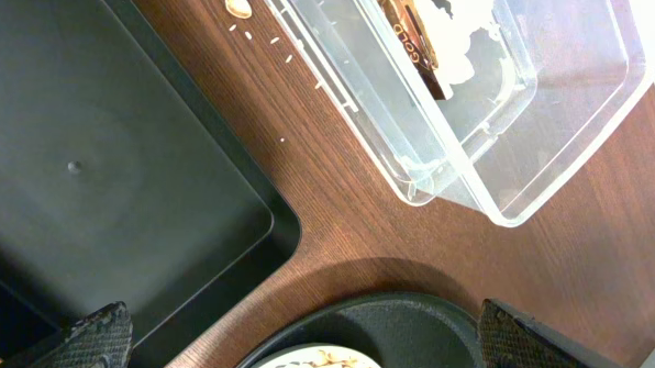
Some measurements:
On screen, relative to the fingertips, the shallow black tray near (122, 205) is higher.
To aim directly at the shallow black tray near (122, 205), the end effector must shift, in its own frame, down.
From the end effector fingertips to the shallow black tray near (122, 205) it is 20 centimeters.
